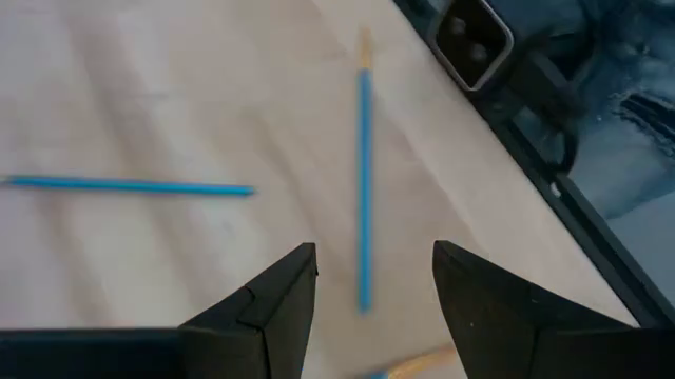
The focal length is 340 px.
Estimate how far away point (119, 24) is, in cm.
21.6
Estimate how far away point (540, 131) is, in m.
0.191
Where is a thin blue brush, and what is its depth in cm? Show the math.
Location: (366, 63)
Endpoints: (365, 28), (365, 313)
Apparent size = 313 − 28 = 285 px
True size ≈ 17.1 cm
Depth = focal length × true size / apparent size = 340 × 17.1 / 285 = 20.4 cm
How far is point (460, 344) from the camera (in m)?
0.087
